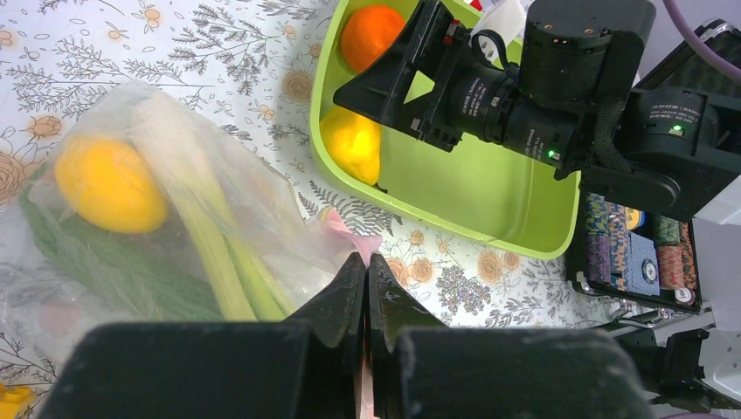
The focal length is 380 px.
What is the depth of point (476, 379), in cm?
3.1
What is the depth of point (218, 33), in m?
0.395
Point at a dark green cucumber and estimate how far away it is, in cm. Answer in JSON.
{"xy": [87, 263], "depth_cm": 29.0}
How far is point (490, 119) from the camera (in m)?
0.297
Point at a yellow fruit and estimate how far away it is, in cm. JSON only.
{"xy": [109, 183], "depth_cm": 26.5}
